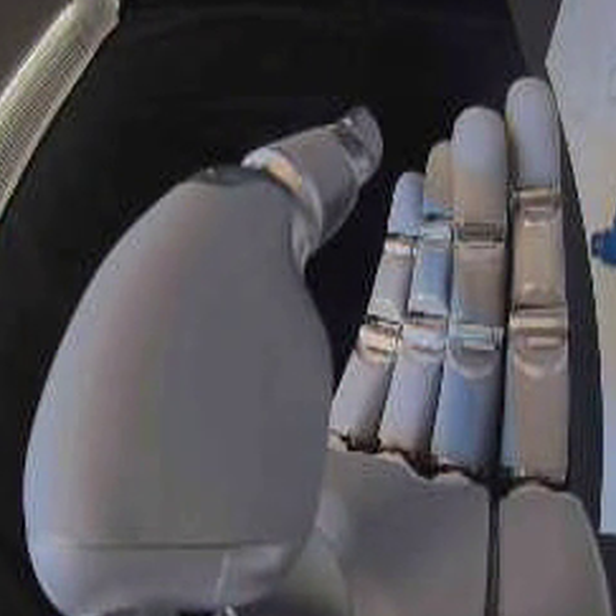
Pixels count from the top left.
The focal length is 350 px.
Looking at the surface at column 125, row 74 and the surface at column 206, row 107, what sits nearer the lens is the surface at column 206, row 107.
Looking at the surface at column 31, row 356 and the surface at column 54, row 1, what sits nearer the lens is the surface at column 31, row 356.
The z-distance from the camera to the surface at column 16, row 204 is 79 centimetres.
The distance separating the surface at column 26, row 107 and the surface at column 16, row 204 is roughly 27 centimetres.
In the real scene, the surface at column 54, row 1 and the surface at column 79, row 135 are separated by 54 centimetres, point to point.
From the surface at column 31, row 356 to the surface at column 206, row 107 it is 60 centimetres.
The camera sees the surface at column 79, row 135 at a depth of 80 centimetres.
